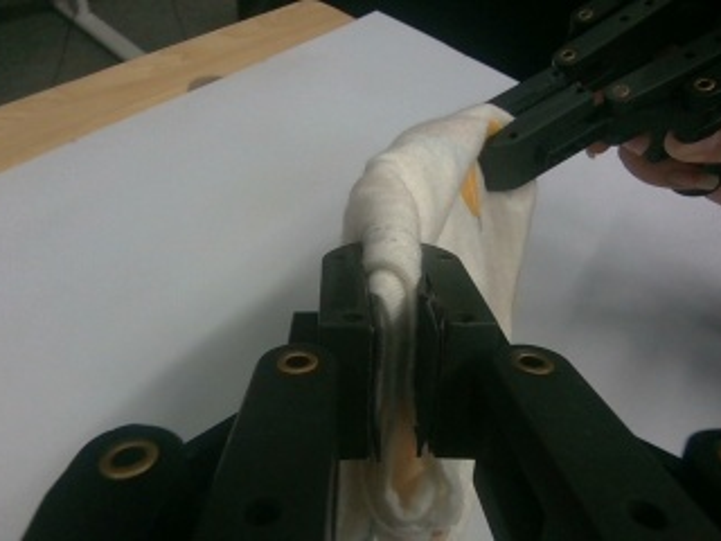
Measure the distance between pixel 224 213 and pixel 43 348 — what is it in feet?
0.457

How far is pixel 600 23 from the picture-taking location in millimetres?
181

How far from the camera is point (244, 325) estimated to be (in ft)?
0.931

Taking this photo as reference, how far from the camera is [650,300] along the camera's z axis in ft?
1.206

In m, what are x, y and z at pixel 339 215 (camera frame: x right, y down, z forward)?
(-0.016, -0.040, 0.358)

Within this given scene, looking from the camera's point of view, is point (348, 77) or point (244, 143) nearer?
point (244, 143)

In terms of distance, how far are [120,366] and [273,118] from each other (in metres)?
0.251

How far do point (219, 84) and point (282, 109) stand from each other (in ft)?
0.209

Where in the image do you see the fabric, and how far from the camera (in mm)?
(404, 226), 94 mm

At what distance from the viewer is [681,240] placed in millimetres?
423

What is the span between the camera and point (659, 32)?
179 millimetres

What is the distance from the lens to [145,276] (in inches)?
11.47

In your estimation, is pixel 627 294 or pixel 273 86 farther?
pixel 273 86

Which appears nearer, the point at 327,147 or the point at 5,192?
the point at 5,192

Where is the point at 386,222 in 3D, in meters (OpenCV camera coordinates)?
(0.005, -0.009, 0.093)

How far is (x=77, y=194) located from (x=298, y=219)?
0.489ft

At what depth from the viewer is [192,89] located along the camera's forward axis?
457mm

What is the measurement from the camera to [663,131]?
0.176 metres
